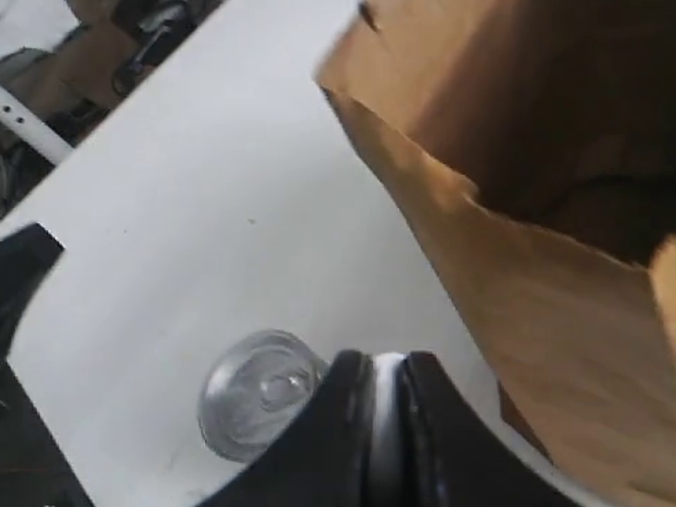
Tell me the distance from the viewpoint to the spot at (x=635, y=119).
Its depth is about 426 mm.
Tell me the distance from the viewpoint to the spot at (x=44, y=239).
Its depth is about 398 mm.
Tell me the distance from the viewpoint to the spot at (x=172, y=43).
Its depth is about 2355 mm.
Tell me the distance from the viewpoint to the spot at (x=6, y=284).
Its depth is about 387 mm.
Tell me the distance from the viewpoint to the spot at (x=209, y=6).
Its depth is about 2381 mm.
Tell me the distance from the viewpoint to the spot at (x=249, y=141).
Its depth is about 698 mm.
